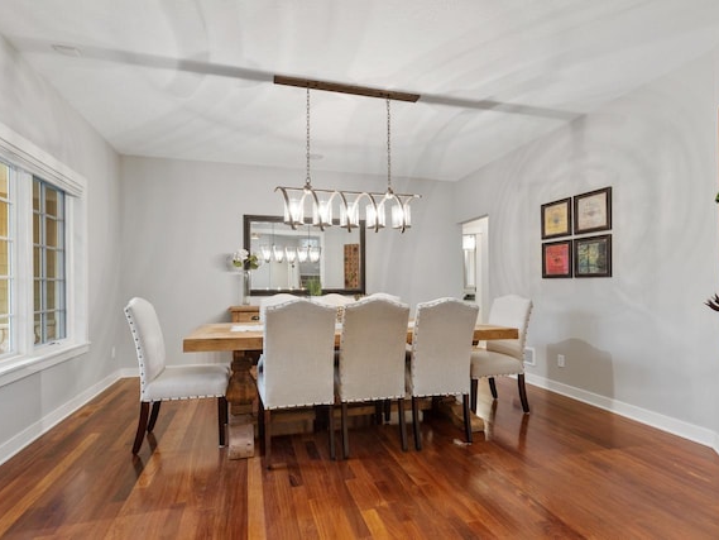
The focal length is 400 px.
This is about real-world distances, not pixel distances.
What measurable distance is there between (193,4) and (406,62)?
4.43ft

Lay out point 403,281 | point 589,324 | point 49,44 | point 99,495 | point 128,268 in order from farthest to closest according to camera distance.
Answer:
point 403,281
point 128,268
point 589,324
point 49,44
point 99,495

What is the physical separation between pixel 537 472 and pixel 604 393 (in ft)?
5.09

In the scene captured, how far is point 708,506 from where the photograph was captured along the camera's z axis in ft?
6.46

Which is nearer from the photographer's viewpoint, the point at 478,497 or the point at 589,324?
the point at 478,497

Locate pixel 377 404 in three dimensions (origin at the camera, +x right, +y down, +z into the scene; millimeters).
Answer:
(128, 997, 3007)

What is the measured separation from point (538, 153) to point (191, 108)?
11.1 ft

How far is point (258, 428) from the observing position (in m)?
2.88

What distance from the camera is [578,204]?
374 centimetres

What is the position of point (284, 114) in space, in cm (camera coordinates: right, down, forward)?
(-66, -138, 355)

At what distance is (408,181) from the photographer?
5.75 metres

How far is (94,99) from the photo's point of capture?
3.19 m

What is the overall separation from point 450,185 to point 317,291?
103 inches

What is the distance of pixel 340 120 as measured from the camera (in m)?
3.71

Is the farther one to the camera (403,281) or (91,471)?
(403,281)

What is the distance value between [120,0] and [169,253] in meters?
3.14

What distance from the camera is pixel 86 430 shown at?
2.86m

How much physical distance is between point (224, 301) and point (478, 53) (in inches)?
149

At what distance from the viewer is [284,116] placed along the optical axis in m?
3.61

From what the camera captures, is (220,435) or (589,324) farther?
(589,324)

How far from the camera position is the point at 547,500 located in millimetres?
2007

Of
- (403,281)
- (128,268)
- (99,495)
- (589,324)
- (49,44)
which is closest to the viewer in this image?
(99,495)

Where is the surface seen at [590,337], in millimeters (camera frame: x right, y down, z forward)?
(2017, 586, 3591)
